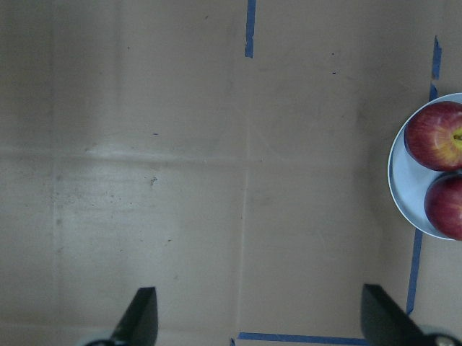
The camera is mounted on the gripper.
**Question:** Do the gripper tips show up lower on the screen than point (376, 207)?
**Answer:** yep

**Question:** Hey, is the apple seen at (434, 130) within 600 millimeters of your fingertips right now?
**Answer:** yep

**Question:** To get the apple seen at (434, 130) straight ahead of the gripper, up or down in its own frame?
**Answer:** up

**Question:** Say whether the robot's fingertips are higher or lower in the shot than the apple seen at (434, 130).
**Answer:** lower

